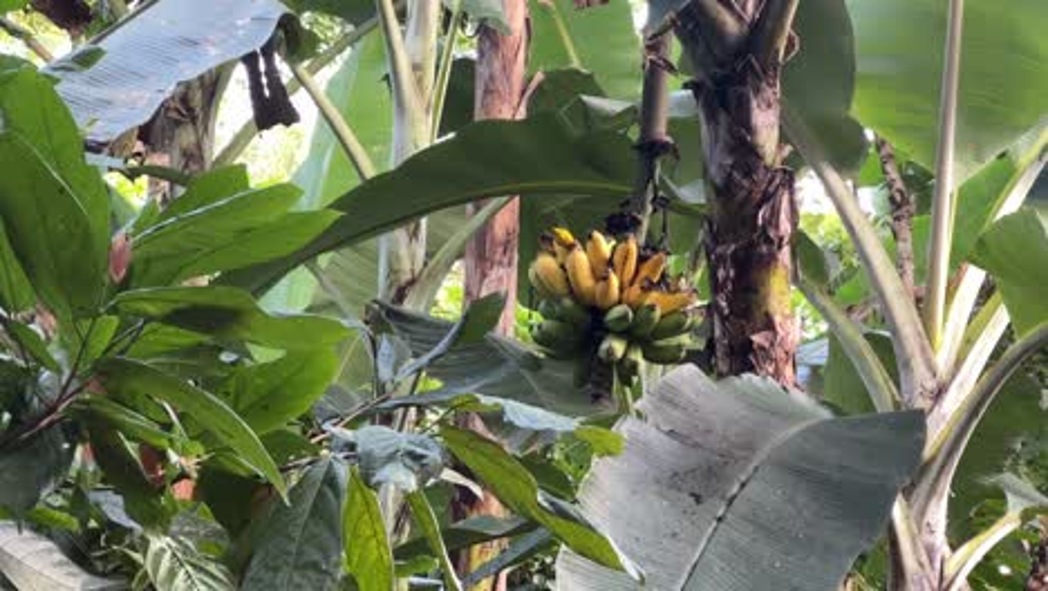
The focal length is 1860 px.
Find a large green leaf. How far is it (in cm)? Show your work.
Location: (469, 180)
Edges: (227, 278), (621, 135)
Size in the image = √((621 - 227)² + (278 - 135)²) = 419 px
Physical size ≈ 101.4 cm
Distance from the camera = focal length × physical size / size in the image = 1860 × 101.4 / 419 = 450.1 cm
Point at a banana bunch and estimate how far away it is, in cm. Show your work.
Location: (610, 303)
Edges: (531, 265), (688, 341)
Size in the image = √((688 - 531)² + (341 - 265)²) = 174 px
Physical size ≈ 38.0 cm
Distance from the camera = focal length × physical size / size in the image = 1860 × 38.0 / 174 = 406.2 cm
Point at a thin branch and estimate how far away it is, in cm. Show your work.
Location: (874, 267)
Edges: (784, 101), (932, 395)
Size in the image = √((932 - 784)² + (395 - 101)²) = 329 px
Physical size ≈ 75.7 cm
Distance from the camera = focal length × physical size / size in the image = 1860 × 75.7 / 329 = 428.0 cm
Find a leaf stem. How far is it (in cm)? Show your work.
Location: (337, 124)
Edges: (294, 63), (372, 175)
Size in the image = √((372 - 294)² + (175 - 63)²) = 136 px
Physical size ≈ 35.7 cm
Distance from the camera = focal length × physical size / size in the image = 1860 × 35.7 / 136 = 488.2 cm
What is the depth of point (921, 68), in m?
4.97
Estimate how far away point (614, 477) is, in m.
3.38
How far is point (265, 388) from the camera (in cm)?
309.4
